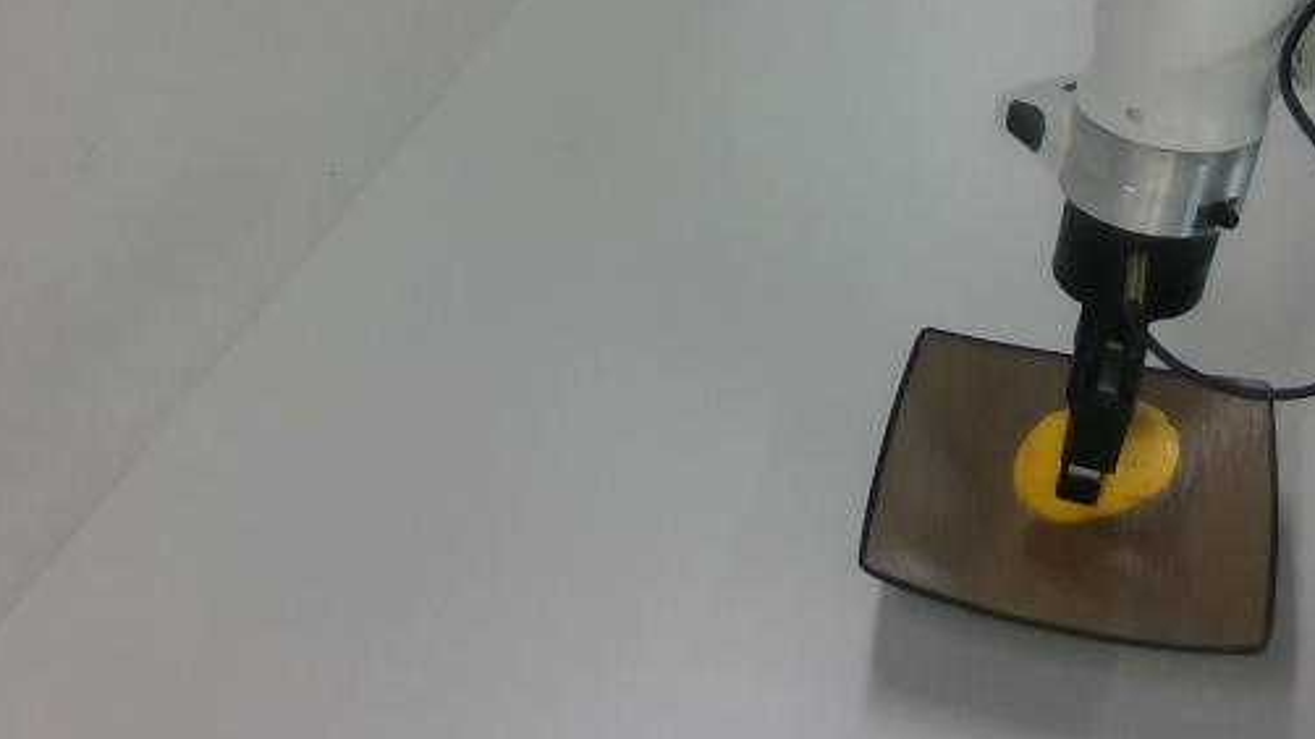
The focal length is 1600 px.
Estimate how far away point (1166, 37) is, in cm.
70.4
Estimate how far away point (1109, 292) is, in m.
0.785
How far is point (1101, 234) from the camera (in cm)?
77.7
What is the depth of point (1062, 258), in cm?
80.8
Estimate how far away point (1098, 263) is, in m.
0.782
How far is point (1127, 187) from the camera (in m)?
0.747
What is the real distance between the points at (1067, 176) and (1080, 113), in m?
0.035
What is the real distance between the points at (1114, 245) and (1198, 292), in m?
0.057
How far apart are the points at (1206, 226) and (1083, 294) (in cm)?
7.2
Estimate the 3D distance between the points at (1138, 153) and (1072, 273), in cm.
8.7
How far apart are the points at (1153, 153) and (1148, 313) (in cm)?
9.4
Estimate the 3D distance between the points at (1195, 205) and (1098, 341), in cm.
9.3
